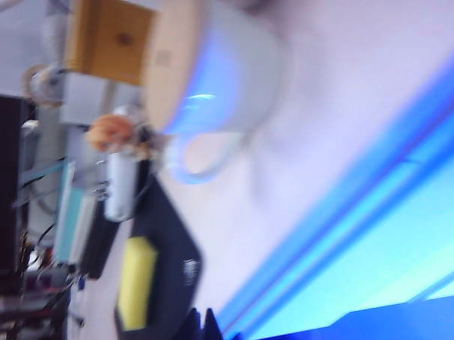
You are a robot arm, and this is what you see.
In the camera's picture, would you move the gripper up or down to point at the mug?
[1] down
[2] up

[2]

What is the separation between the fingertips and the wooden lid at [173, 42]?
[1] 17.9 cm
[2] 26.2 cm

[1]

How far laterally do the gripper fingers have to travel to be aligned with the sponge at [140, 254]?
[1] left: 11.1 cm
[2] right: 11.1 cm

[1]

Please estimate how far the mug lies ahead of the gripper tips along its pointing axis.
[1] 21.0 cm
[2] 10.3 cm
[3] 30.0 cm
[4] 14.7 cm

[4]

